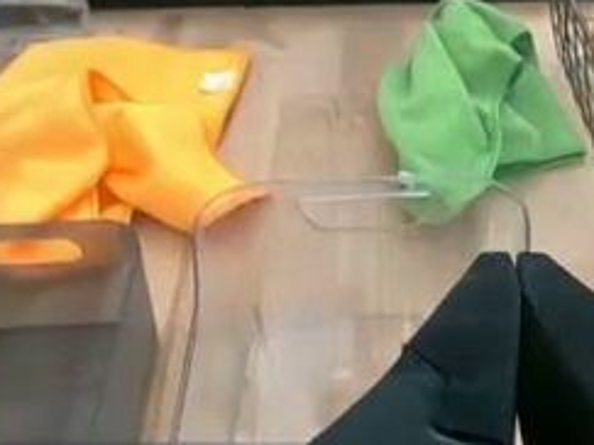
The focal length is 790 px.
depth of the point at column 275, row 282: 0.513 m
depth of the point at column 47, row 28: 0.704 m
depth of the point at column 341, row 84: 0.640 m
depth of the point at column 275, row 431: 0.447 m
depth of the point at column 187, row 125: 0.575 m
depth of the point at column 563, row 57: 0.632 m
